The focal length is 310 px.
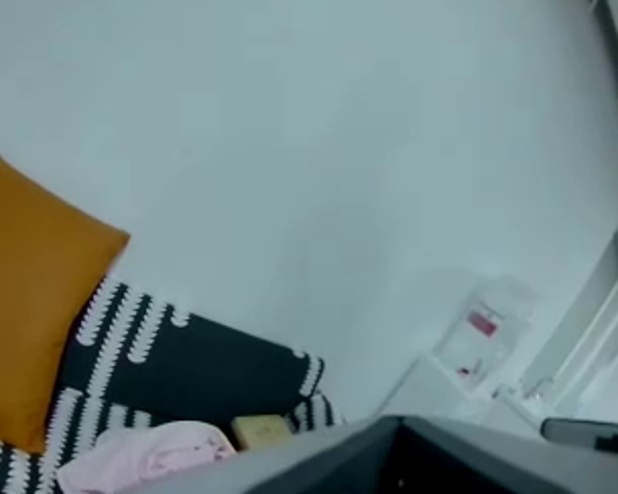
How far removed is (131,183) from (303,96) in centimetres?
54.6

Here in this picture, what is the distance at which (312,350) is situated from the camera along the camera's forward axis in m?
1.224

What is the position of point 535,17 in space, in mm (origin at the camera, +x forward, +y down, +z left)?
(971, -1081, -942)

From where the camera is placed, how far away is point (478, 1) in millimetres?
895

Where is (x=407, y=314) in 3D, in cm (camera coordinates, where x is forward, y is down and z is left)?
(132.7, 30.8, -44.5)

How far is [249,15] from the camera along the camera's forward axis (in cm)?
76.9

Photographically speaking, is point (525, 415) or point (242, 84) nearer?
point (242, 84)

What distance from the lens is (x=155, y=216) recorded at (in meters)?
0.883

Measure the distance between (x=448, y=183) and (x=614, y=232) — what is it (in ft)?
7.499

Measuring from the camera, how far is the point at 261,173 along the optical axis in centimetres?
93.6

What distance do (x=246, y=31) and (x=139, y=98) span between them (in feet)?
1.101

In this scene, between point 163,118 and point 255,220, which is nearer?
point 163,118

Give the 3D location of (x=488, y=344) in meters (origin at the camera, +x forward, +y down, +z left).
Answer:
(1.204, 0.452, -0.816)

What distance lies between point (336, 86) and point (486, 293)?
1.155m

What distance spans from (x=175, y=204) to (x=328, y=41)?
65.0cm

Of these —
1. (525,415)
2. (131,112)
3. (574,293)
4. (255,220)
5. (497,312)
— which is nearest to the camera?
(131,112)

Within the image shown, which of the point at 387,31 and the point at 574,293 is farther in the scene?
the point at 574,293

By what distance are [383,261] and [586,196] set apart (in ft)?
5.385

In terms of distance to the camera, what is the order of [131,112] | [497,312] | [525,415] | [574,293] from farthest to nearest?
[574,293]
[525,415]
[497,312]
[131,112]

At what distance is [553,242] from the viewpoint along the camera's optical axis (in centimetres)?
155.4

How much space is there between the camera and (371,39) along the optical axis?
874 mm

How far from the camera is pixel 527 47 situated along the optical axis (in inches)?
40.20

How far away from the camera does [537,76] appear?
3.576 feet
